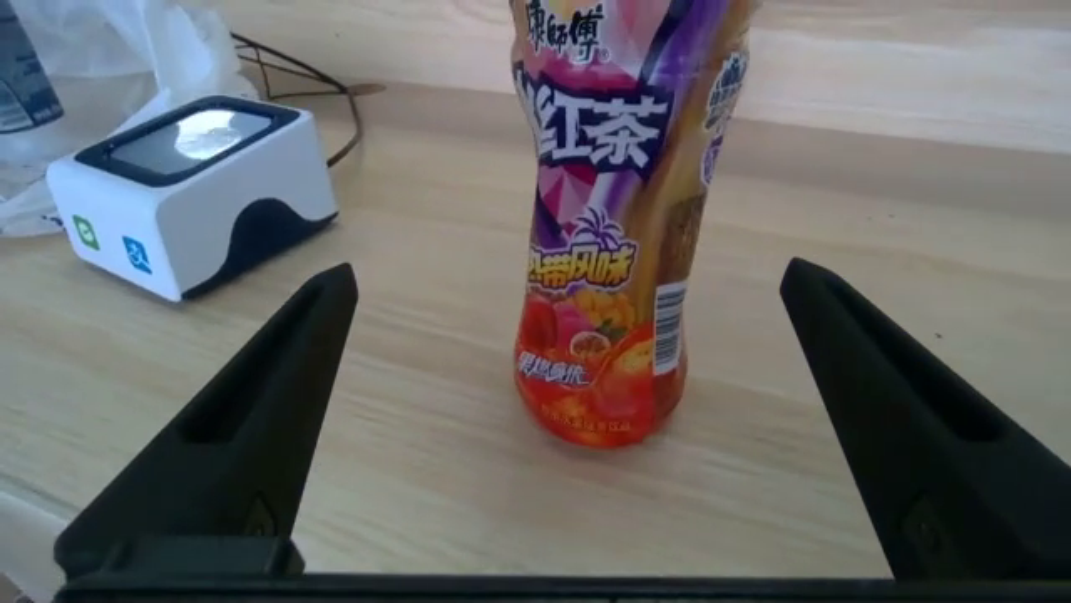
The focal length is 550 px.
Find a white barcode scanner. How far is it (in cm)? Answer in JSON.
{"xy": [198, 193], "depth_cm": 26.8}
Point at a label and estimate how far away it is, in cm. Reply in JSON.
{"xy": [30, 108], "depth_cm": 42.4}
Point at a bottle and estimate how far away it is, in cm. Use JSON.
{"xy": [630, 66], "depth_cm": 12.3}
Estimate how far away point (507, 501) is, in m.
0.19
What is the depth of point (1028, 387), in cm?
22.8
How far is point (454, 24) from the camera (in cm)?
56.1
